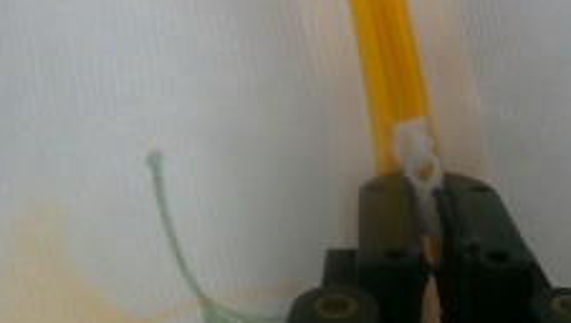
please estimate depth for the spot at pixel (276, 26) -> Roughly 12.3 centimetres.
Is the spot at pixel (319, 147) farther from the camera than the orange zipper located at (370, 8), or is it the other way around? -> That's the orange zipper located at (370, 8).
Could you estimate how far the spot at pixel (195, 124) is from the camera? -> Approximately 12.2 centimetres.
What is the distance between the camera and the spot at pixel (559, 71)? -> 12.1 centimetres from the camera.
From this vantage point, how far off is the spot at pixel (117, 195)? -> Maybe 12.0 centimetres.
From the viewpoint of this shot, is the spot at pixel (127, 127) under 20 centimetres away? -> yes
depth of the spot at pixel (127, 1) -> Roughly 12.0 centimetres from the viewpoint.
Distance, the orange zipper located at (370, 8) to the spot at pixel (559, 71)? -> My estimate is 4.6 centimetres.
